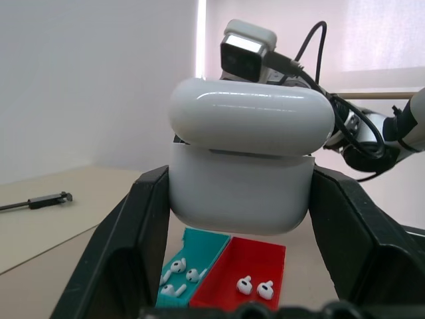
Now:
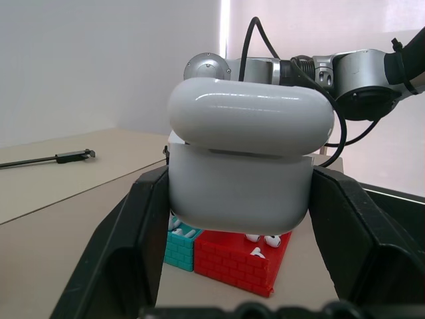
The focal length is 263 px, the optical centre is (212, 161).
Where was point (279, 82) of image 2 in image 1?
hidden
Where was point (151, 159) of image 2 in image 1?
hidden
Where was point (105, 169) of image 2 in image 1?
[84, 215]
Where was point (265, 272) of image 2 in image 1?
out of view
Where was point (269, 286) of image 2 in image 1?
out of view
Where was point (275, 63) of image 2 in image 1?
hidden
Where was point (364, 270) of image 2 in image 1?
on the gripper
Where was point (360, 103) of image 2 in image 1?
moved
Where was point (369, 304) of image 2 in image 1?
on the gripper
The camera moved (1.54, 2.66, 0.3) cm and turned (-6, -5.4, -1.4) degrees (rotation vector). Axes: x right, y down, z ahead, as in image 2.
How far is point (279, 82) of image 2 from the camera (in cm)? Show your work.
Same point in image 1: hidden, so can't triangulate
Estimated depth ≈ 31.6 cm
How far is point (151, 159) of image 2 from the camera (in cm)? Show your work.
Same point in image 1: hidden, so can't triangulate
Estimated depth ≈ 59.5 cm
